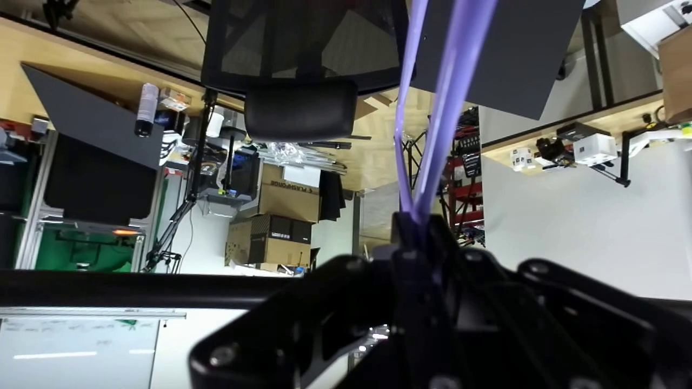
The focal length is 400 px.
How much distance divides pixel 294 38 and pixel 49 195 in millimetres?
1790

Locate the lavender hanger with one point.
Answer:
(454,81)

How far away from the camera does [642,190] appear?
71.54 inches

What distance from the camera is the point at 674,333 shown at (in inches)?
3.67

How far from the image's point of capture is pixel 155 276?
0.24m

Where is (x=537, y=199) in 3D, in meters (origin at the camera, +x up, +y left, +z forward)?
(-0.014, -1.064, 2.226)

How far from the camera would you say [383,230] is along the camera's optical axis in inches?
191.57

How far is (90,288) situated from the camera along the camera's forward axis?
0.23 metres

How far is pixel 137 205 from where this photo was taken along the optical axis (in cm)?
225.1

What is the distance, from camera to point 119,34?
2288 millimetres

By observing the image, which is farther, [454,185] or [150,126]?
[454,185]

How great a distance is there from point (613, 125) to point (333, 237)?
11.329 feet

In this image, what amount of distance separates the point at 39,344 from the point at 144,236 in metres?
1.62

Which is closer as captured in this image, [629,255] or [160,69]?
[160,69]

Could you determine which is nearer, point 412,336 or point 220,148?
point 412,336

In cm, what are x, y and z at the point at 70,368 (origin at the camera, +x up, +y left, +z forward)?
(-144.1, 232.4, 331.9)

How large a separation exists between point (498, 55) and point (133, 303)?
1.01 metres

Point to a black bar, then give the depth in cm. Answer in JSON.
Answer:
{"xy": [135, 289], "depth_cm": 23.6}

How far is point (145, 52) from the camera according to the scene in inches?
96.40
